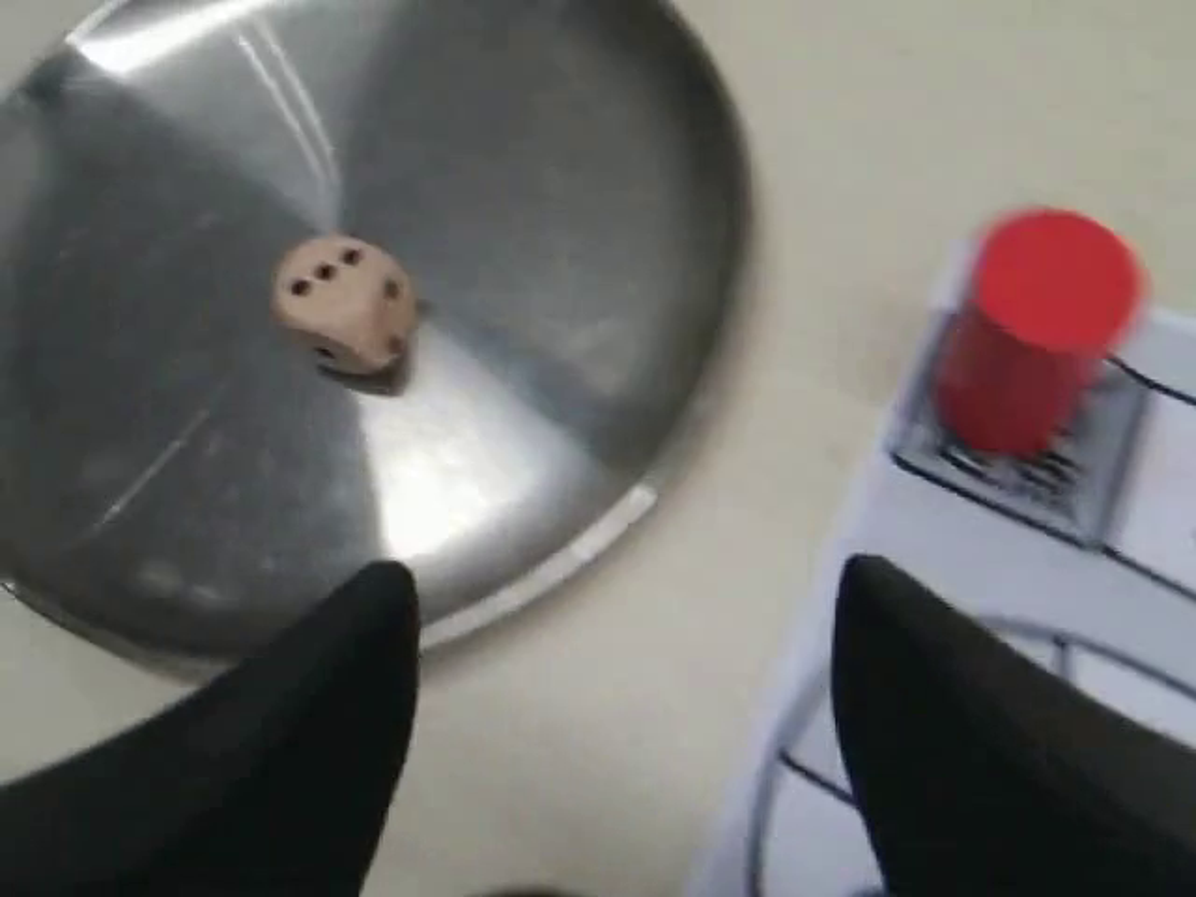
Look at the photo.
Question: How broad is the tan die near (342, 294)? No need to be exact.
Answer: Roughly 4 centimetres.

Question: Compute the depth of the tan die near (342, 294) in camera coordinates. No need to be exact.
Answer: The tan die near (342, 294) sits about 25 centimetres away.

